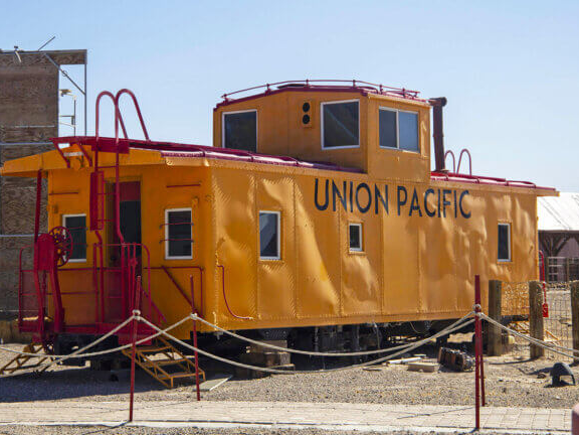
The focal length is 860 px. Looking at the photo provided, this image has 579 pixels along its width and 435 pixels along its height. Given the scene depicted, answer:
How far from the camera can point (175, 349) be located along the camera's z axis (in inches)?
498

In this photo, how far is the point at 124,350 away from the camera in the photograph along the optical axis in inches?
528

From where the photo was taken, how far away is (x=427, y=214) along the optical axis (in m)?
17.0

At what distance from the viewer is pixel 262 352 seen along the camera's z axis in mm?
13910

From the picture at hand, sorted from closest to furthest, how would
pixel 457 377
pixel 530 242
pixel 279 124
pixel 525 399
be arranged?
pixel 525 399 → pixel 457 377 → pixel 279 124 → pixel 530 242

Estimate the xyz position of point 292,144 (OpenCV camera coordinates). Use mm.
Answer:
(48, -1409, 16564)

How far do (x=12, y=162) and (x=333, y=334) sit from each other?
6.34 meters

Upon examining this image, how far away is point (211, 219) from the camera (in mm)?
13229

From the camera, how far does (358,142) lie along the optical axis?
632 inches

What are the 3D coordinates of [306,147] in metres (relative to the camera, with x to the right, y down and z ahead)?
(0.32, -1.34, 16.44)

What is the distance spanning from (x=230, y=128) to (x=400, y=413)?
9.03 m

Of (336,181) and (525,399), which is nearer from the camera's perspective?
(525,399)

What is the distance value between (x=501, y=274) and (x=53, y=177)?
9810 millimetres

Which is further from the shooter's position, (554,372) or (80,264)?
(80,264)

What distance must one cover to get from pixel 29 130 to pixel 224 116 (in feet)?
19.6

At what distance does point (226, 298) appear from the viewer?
13.4 metres

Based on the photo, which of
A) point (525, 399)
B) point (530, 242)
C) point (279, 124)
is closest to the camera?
point (525, 399)

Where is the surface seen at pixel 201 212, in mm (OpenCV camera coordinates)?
(-1368, -70, 13305)

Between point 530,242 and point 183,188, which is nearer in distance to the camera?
point 183,188

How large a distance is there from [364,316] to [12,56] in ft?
36.9

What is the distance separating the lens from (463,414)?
9.73 metres

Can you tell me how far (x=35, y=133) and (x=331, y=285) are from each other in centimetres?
947

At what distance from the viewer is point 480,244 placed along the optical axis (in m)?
18.3
